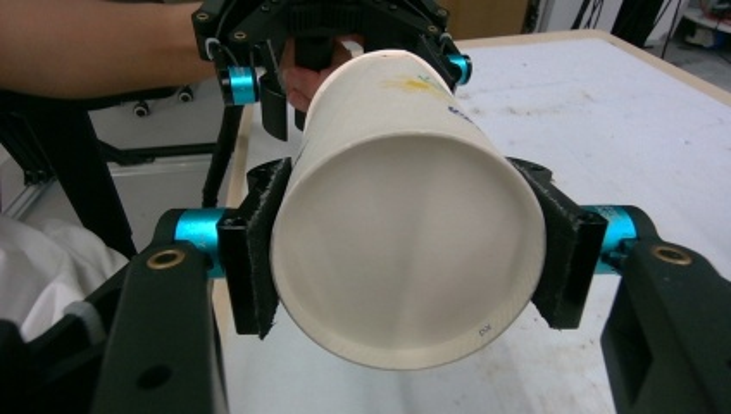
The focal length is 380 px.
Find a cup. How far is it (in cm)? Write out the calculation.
Location: (409, 233)
Edge pixels: (287, 309), (490, 143)
Size in pixels = sqrt((490 - 287)**2 + (309 - 143)**2) = 262 px
Actual size ~ 5.3 cm
Depth = focal length * actual size / size in pixels = 380 * 5.3 / 262 = 7.7 cm
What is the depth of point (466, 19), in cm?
173.3
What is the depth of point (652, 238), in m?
0.071
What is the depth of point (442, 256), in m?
0.077
